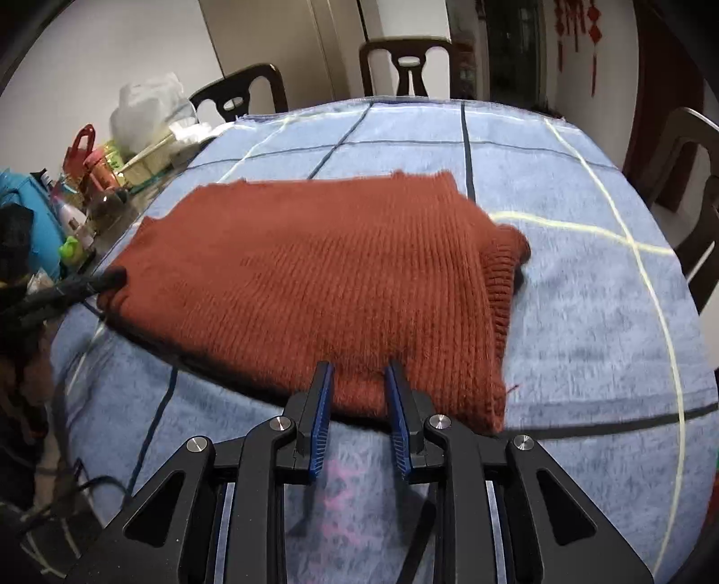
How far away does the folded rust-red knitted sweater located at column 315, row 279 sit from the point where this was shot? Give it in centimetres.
Estimated at 15.2 cm.

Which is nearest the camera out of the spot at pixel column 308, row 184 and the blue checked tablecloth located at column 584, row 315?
The blue checked tablecloth located at column 584, row 315.

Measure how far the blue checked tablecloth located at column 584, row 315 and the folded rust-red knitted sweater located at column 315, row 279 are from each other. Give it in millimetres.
Looks like 162 mm.

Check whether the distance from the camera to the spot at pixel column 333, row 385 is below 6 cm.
No.

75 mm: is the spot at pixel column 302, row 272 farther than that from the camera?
Yes.

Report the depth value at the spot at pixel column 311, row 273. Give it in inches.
About 6.1 in from the camera.

